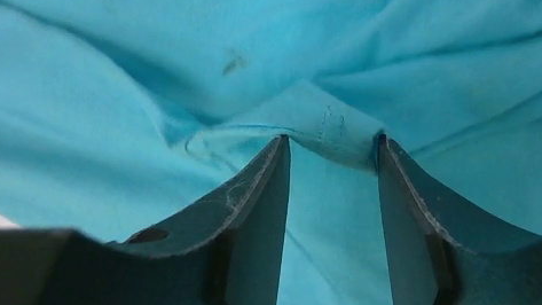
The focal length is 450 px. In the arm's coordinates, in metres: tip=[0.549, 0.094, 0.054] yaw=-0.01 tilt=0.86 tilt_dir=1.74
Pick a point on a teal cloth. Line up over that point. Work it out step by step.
Teal cloth: at (178, 12)
Where the gripper would land: (342, 141)
Error right in the picture ≈ -0.076 m
Error up in the picture ≈ 0.052 m
Picture right, in the arm's axes = (cos(yaw), sin(yaw)) = (cos(-0.01), sin(-0.01)) = (1.000, -0.010)
Picture up, in the arm's axes = (-sin(yaw), cos(yaw)) = (0.010, 1.000)
Move = error right × picture right + error up × picture up = -0.076 × (1.000, -0.010) + 0.052 × (0.010, 1.000) = (-0.075, 0.053) m
Target = tip + move = (0.549, 0.094) + (-0.075, 0.053) = (0.474, 0.147) m
Length of the move = √((-0.075)² + 0.053²) = 0.092 m
Lined up already (within 0.02 m)? 0.092 ≥ 0.02, so no
